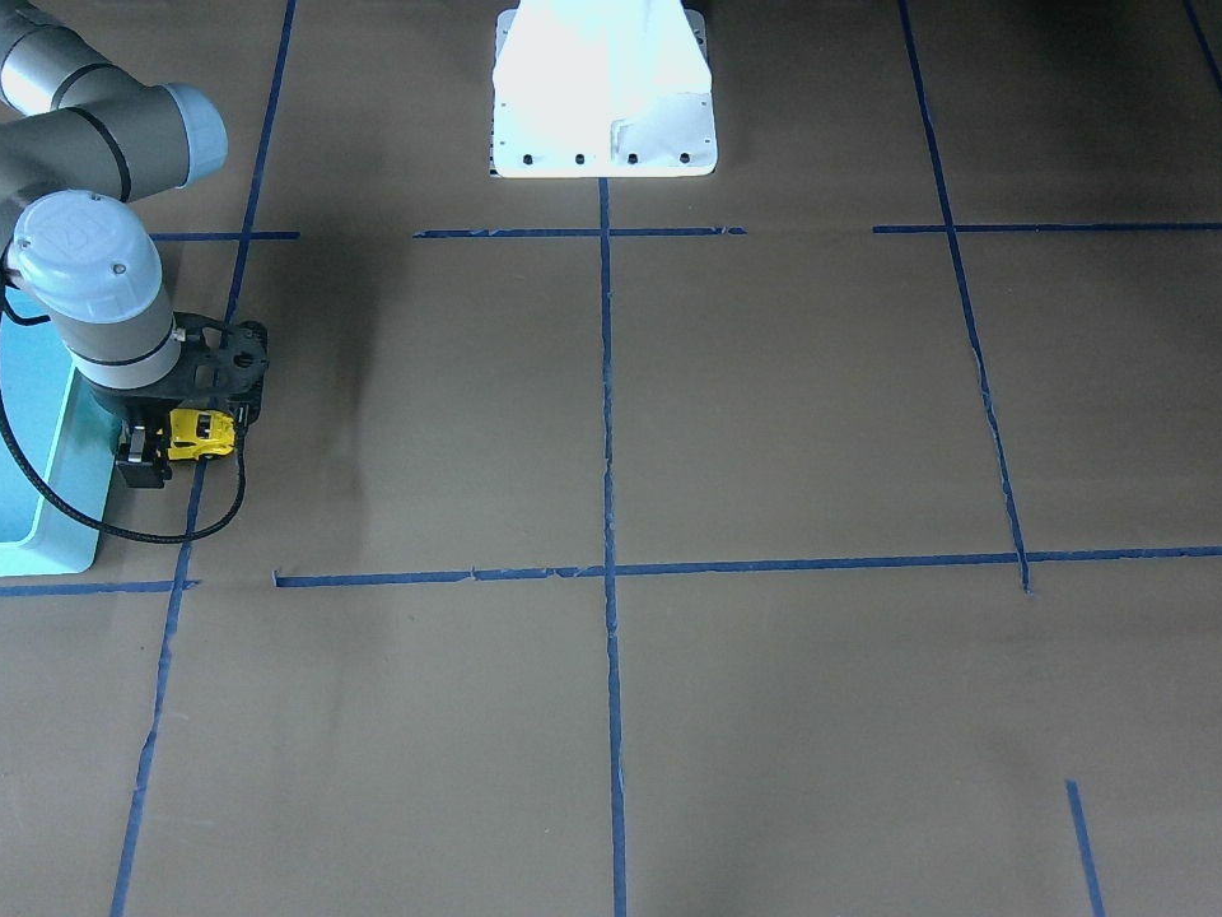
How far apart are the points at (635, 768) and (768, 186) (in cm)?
66.1
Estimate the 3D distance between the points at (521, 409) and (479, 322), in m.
0.12
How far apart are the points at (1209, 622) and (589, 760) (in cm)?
60.0
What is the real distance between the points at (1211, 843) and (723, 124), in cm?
89.3
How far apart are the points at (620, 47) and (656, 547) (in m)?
0.54
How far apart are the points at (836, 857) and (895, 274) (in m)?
0.61
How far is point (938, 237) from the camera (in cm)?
101.4
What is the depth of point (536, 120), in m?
1.04
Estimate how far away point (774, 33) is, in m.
1.13
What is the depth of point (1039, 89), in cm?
111.7
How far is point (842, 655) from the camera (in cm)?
80.8
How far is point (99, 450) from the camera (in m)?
0.82
